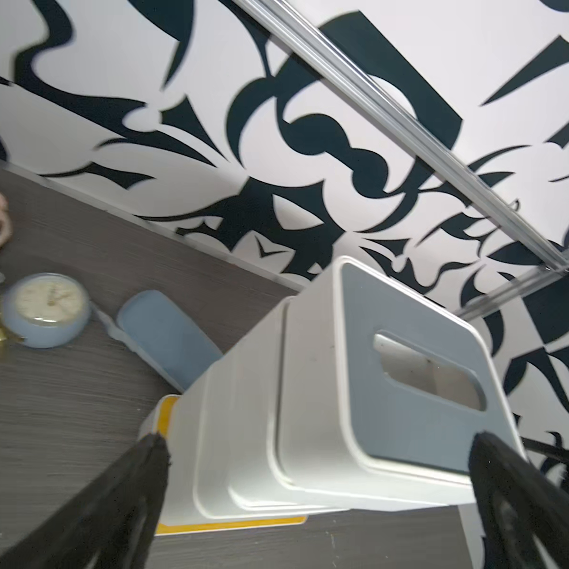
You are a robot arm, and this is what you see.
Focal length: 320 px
Compute the lateral displacement of the clock seen at column 44, row 311 from the center of the fingertips. (Unit: inches) Digits only. Positive means right.
-12.9

Suppose you drive the end effector forward by 4.9 in. Would you still come up short of the clock seen at column 44, row 311?
Yes.

